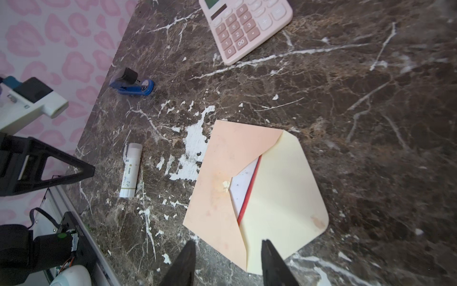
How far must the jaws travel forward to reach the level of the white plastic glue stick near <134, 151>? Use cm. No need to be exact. 22 centimetres or so.
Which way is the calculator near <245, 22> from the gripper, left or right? It's right for the calculator near <245, 22>.
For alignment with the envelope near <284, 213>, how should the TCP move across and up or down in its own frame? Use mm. It's 67 millimetres right and 61 millimetres down.
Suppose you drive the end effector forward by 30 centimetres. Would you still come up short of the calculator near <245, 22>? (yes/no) No
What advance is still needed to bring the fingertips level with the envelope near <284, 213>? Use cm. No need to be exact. About 7 centimetres, forward only.
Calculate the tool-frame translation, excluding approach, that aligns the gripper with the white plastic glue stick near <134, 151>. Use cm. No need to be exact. Go 18 centimetres left and 7 centimetres down.
